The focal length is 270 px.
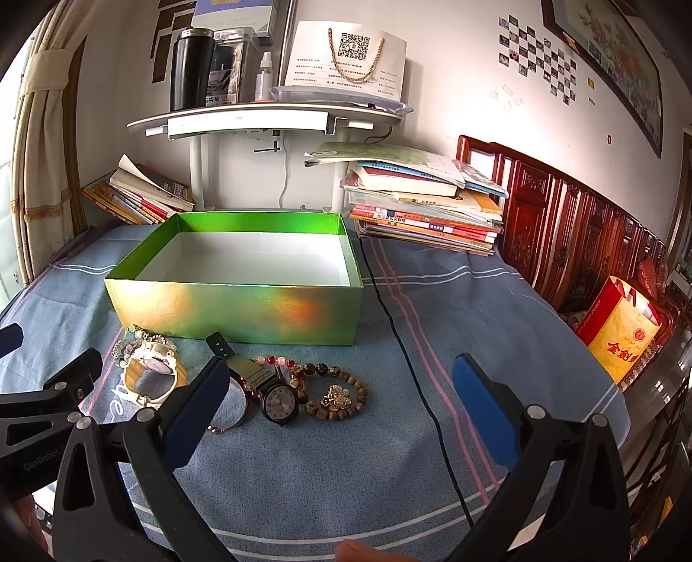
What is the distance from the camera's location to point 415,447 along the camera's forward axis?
0.571ft

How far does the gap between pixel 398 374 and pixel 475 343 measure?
0.11 meters

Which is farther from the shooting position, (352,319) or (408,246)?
(408,246)

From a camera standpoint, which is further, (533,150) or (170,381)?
(533,150)

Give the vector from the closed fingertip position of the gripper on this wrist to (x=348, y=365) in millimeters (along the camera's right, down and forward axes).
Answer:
(5, 44, 118)

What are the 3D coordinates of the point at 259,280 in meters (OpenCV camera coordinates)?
(-0.111, -0.002, 0.348)

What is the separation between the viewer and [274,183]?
62.3 cm

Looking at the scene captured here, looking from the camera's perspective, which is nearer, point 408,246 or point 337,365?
point 337,365

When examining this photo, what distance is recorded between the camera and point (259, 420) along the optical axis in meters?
0.18

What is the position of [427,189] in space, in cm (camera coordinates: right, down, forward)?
(14.5, -15.6, 41.9)

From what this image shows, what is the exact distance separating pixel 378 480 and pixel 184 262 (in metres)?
0.39

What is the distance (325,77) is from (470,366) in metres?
0.54

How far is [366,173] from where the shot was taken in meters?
0.40

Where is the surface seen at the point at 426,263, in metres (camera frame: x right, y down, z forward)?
(0.136, -0.030, 0.416)

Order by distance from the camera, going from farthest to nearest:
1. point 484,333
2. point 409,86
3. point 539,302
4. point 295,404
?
point 409,86 > point 539,302 > point 484,333 > point 295,404

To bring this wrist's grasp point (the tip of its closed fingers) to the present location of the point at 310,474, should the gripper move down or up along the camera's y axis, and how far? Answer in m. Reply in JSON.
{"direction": "down", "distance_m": 0.100}

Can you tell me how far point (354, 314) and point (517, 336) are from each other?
0.764ft

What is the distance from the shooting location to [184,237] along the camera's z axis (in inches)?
14.78

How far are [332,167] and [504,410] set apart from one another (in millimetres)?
641

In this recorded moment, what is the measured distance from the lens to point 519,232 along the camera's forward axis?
732mm

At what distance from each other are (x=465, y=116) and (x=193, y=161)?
70.0cm

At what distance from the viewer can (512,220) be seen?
71.0 centimetres

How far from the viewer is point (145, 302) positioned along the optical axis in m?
0.21

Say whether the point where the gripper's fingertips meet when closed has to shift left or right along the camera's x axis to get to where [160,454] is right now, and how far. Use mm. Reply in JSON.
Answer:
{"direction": "left", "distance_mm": 50}

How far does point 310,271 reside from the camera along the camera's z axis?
381 mm

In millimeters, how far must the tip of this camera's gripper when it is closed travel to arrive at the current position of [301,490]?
112

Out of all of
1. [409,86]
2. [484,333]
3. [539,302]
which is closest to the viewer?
[484,333]
